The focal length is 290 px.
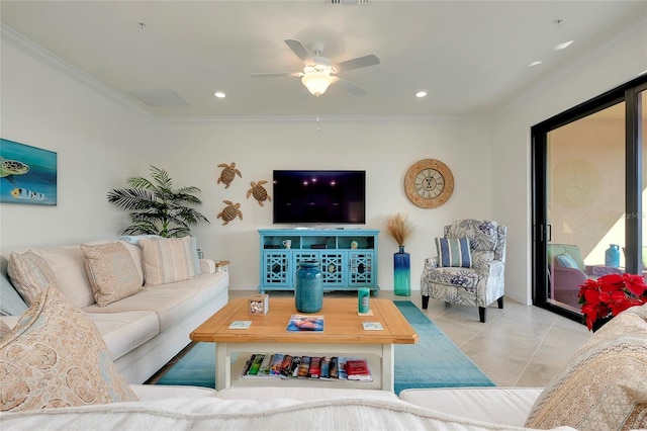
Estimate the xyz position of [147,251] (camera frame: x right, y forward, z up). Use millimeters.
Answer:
(-1619, 2641, -329)

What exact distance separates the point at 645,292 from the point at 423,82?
2662 millimetres

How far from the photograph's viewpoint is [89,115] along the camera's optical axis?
311 cm

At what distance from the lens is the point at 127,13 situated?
210 centimetres

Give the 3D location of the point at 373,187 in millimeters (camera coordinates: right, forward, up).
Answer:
(745, 4281, 414)

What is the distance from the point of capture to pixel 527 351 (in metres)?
2.27

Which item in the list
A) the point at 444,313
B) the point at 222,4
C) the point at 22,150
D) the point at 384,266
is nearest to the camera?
the point at 222,4

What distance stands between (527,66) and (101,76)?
4.35 metres

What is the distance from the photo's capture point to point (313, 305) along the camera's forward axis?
1.85 meters

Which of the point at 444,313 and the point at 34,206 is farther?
the point at 444,313

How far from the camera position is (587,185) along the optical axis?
2.94 m

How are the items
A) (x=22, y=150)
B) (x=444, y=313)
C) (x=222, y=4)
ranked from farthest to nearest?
(x=444, y=313)
(x=22, y=150)
(x=222, y=4)

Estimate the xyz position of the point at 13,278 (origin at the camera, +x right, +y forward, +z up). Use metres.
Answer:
(-1.81, 1.68, -0.37)

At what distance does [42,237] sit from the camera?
2.55m

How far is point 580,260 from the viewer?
302 centimetres

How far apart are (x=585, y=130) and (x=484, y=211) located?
1.59m

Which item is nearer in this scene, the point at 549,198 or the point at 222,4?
the point at 222,4

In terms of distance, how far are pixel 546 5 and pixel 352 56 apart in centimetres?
144

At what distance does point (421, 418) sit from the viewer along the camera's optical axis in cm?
32

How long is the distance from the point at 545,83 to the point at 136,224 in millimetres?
5136

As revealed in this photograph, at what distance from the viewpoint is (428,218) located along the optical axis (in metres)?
4.27

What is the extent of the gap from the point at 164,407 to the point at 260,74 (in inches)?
96.5

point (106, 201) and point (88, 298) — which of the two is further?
point (106, 201)
